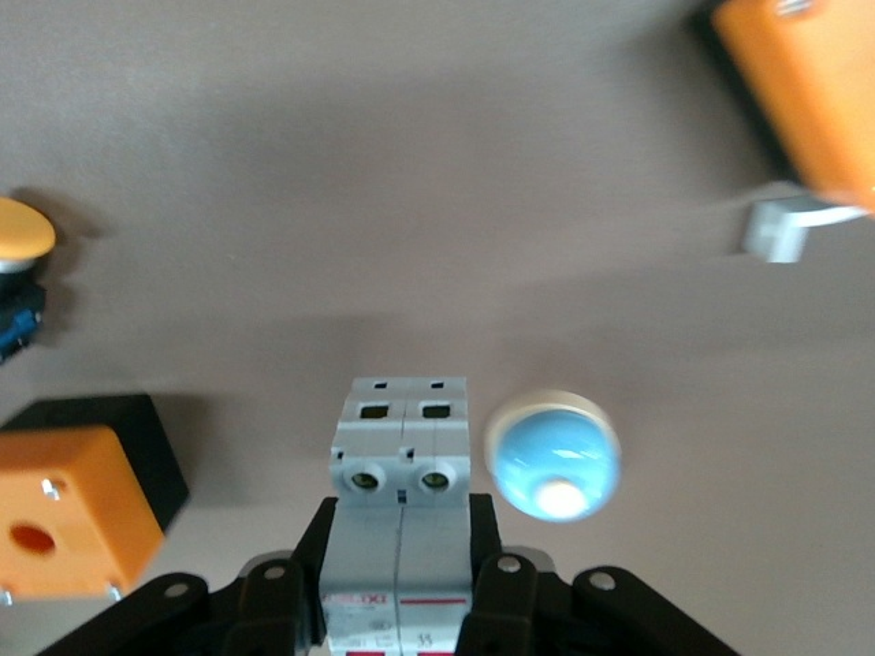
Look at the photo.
Width-wise, the blue-white dome comes in at 7 cm.
